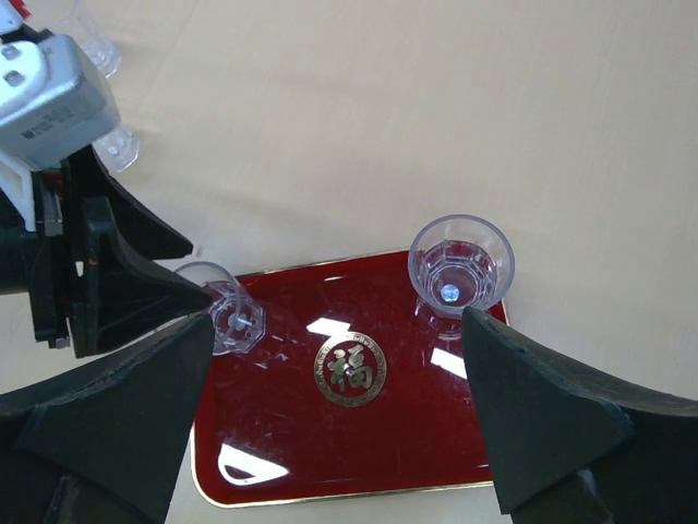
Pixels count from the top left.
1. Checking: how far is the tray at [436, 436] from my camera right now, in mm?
302 mm
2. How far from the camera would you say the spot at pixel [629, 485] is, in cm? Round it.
6 cm
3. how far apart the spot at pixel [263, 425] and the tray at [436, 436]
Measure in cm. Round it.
13 cm
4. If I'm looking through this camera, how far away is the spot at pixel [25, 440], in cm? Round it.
6 cm
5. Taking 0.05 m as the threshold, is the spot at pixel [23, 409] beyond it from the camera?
Yes
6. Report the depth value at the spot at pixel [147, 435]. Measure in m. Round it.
0.10 m
